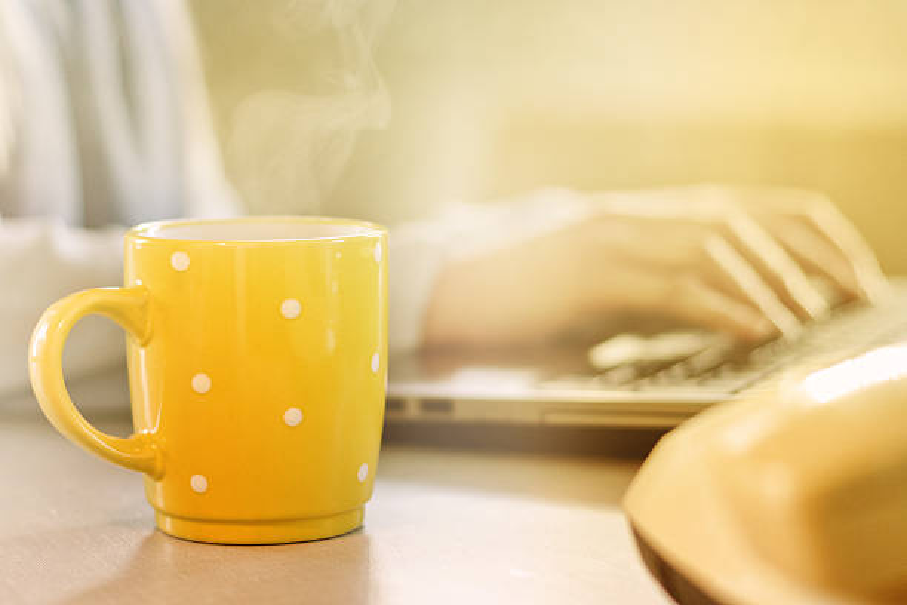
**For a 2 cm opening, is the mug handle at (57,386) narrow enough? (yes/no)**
No.

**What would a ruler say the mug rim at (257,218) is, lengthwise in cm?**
8.4 cm.

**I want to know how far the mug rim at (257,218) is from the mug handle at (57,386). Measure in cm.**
10.1 cm.

